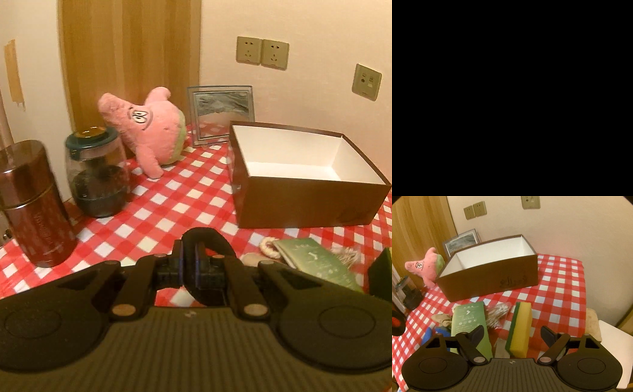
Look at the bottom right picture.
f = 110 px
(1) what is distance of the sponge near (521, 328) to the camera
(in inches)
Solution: 8.1 in
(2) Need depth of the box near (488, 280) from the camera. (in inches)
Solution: 13.5 in
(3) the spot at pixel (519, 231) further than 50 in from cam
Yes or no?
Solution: no
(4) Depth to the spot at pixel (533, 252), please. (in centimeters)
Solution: 32.5 cm
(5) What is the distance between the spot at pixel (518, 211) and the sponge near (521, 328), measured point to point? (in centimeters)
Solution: 52.6 cm
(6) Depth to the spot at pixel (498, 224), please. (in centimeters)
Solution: 51.0 cm
